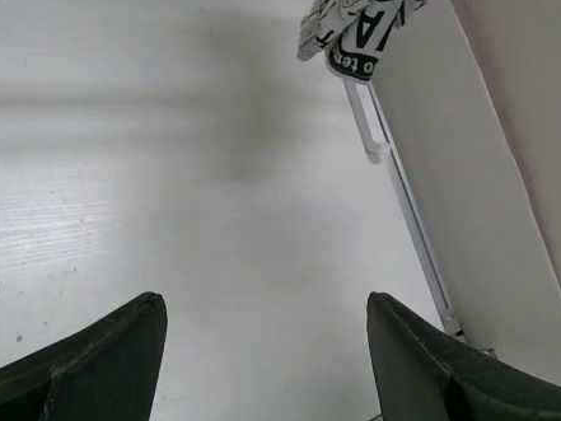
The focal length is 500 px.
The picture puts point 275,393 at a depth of 550 millimetres.
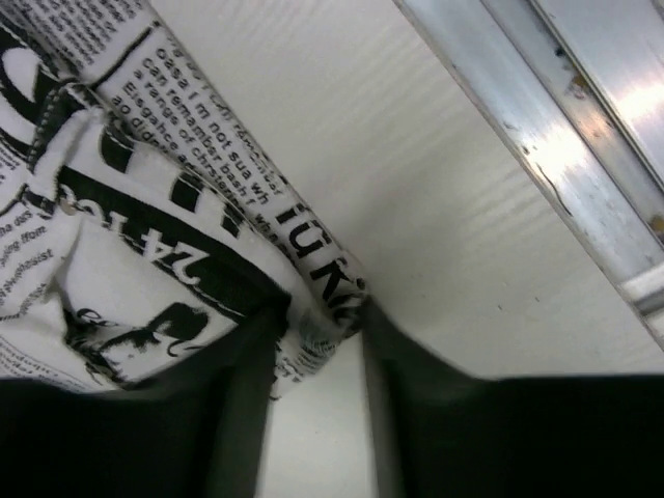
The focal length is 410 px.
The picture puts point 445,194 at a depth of 126 millimetres.
